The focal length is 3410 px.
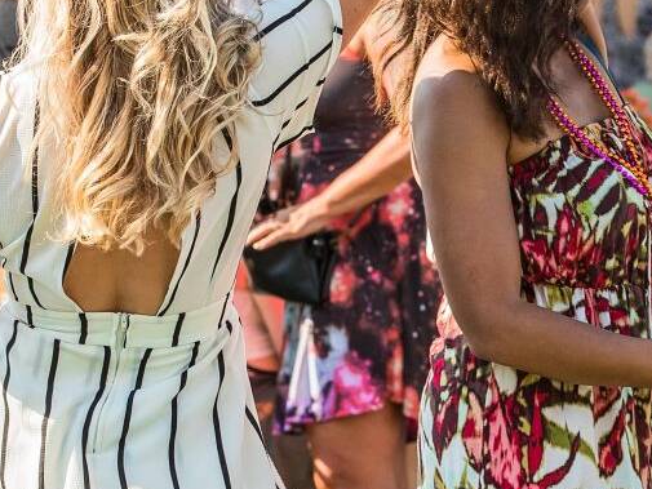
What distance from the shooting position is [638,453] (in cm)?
463

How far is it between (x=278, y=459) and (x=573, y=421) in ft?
11.7

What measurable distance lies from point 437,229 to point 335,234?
279 cm

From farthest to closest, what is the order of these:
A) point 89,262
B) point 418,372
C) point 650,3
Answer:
1. point 650,3
2. point 418,372
3. point 89,262

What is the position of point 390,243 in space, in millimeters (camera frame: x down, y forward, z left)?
(-3, 7338, -139)

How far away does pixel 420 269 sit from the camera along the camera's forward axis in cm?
735

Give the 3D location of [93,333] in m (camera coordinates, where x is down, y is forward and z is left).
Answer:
(0.11, 4.40, 0.30)

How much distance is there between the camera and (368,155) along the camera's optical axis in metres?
7.08

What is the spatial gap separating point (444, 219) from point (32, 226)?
0.54 meters

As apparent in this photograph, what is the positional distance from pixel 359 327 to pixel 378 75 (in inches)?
85.3

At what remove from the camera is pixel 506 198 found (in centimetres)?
444

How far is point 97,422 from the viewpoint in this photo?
4373mm

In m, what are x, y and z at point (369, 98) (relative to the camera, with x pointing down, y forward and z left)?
(-0.31, 7.34, -0.09)

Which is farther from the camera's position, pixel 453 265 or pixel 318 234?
pixel 318 234

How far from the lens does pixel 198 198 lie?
13.9 ft

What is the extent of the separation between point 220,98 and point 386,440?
3.20 metres

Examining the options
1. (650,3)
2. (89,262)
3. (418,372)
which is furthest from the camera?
(650,3)

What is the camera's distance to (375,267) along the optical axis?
7.31 m

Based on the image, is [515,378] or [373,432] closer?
[515,378]

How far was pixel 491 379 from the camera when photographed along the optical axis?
4649 mm

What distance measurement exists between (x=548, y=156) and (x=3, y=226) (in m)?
0.73

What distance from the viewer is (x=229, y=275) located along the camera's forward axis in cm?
452
